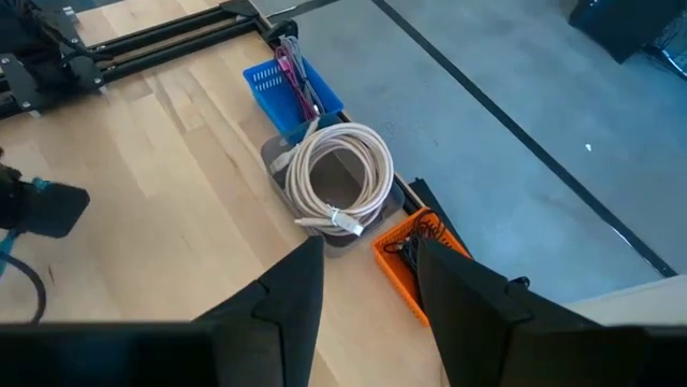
Question: how far to the orange basket near <392, 264> from the fingertips
In cm, please. Reply in plain English.
Answer: The fingertips are 43.5 cm from the orange basket near <392, 264>.

